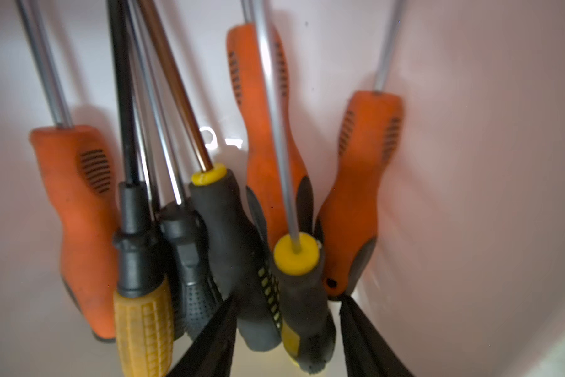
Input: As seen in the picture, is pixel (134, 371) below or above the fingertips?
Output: Below.
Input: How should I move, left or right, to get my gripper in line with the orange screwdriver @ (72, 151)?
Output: Left.
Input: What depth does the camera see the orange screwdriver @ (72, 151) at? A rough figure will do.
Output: 8 cm.
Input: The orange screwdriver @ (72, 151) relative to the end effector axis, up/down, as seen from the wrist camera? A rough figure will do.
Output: 6 cm up.
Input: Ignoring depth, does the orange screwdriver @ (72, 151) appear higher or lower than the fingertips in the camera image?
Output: Higher.
